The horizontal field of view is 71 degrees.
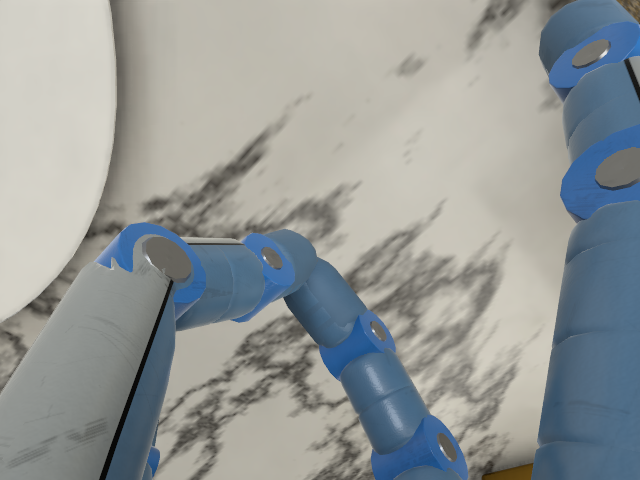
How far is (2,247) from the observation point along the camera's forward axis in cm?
24.6

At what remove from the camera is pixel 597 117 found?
71 mm

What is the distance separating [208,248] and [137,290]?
0.080 feet

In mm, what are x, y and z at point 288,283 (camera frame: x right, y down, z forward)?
(-7, 10, 107)

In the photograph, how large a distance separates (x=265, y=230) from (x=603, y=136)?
207mm

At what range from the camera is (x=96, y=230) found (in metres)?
0.26

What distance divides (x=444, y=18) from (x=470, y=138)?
0.201 ft

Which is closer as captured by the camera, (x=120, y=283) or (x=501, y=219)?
(x=120, y=283)

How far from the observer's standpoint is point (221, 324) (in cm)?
29.9

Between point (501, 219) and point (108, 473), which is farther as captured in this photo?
point (501, 219)

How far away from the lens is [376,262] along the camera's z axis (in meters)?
0.28

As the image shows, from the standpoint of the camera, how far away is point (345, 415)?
0.36m

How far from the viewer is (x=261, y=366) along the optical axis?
1.060ft

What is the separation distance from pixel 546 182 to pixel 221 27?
189 mm

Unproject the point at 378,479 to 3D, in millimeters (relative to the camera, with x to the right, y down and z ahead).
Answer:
(15, 60, 112)

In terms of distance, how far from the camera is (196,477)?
0.40 meters

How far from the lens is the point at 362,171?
0.24 meters

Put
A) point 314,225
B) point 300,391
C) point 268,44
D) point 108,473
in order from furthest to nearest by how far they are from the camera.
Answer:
point 300,391 > point 314,225 > point 268,44 > point 108,473

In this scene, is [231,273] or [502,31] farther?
[502,31]

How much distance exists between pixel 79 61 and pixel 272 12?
0.09 meters

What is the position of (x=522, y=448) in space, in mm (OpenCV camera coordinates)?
(177, 183, 394)

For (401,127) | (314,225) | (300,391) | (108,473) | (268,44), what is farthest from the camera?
(300,391)

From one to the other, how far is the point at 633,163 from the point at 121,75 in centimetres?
21.4
